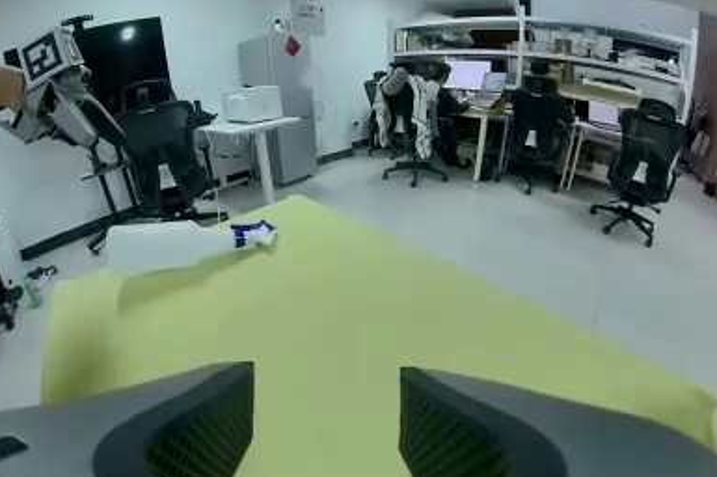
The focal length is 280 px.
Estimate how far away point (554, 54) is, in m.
2.33
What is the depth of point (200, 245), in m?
0.45
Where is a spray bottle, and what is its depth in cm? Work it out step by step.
Pixel: (174, 243)
Endpoints: (189, 220), (193, 265)
Size in pixels = sqrt((193 - 189)^2 + (265 - 220)^2) = 45 px
Physical size: about 7.5 cm
Distance from the camera = focal length * physical size / size in pixels = 280 * 7.5 / 45 = 46.7 cm
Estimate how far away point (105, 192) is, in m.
1.99
